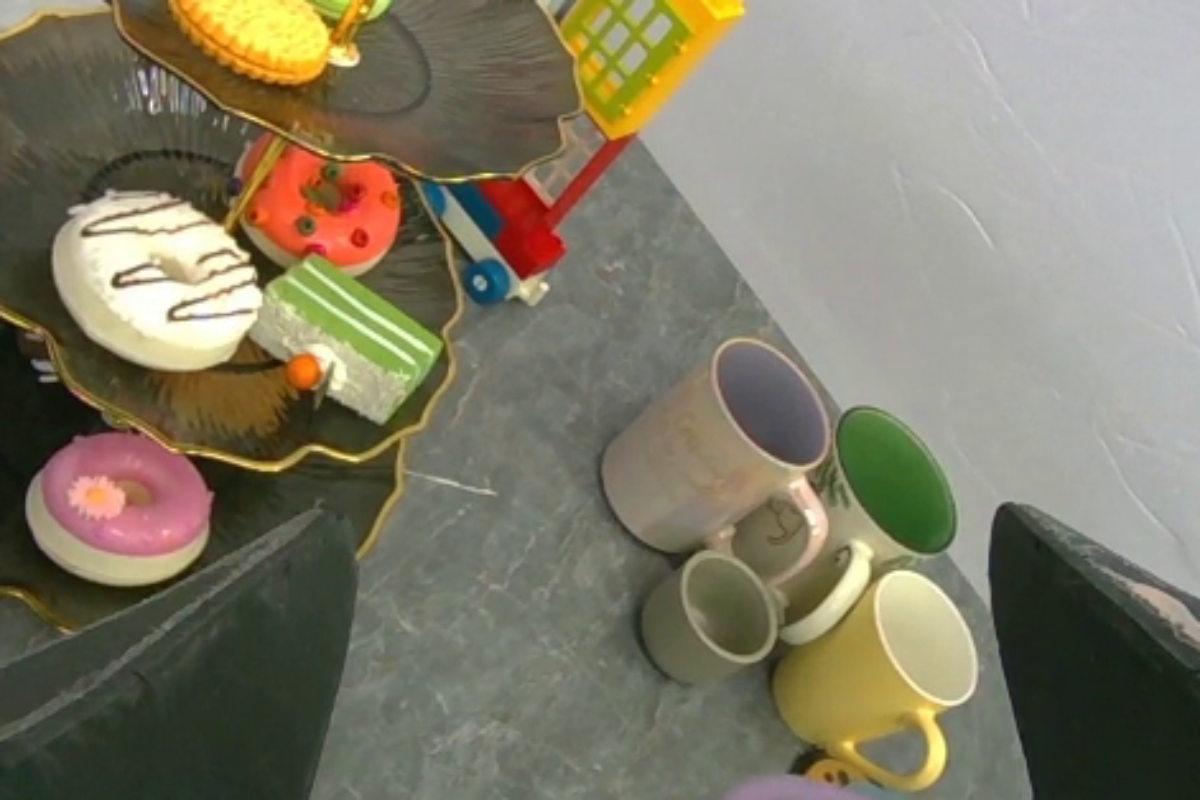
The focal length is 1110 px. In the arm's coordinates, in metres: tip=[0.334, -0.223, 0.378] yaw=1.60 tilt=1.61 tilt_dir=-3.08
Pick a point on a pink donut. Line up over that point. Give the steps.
Pink donut: pixel (118, 500)
Where the gripper would land: below the image
Error right in the image ≈ -0.050 m
Error up in the image ≈ 0.175 m
Image right, in the arm's axes = (cos(yaw), sin(yaw)) = (cos(1.60), sin(1.60)) = (-0.029, 1.000)
Image up, in the arm's axes = (-sin(yaw), cos(yaw)) = (-1.000, -0.029)
Move = error right × image right + error up × image up = -0.050 × (-0.029, 1.000) + 0.175 × (-1.000, -0.029) = (-0.174, -0.055) m
Goal = tip + move = (0.334, -0.223) + (-0.174, -0.055) = (0.160, -0.278) m
Length of the move = √((-0.174)² + (-0.055)²) = 0.182 m
Already lined up (within 0.02 m)? 0.182 ≥ 0.02, so no
